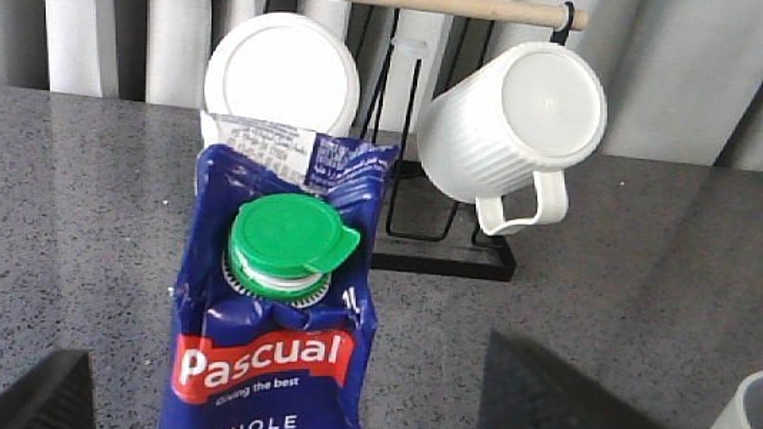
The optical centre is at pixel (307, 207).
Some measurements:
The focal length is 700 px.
Taking the camera as the origin, where is the cup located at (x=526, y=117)? Express it as x, y, z in centimeters along x right, y up, z forward.

(12.2, 5.0, 39.2)

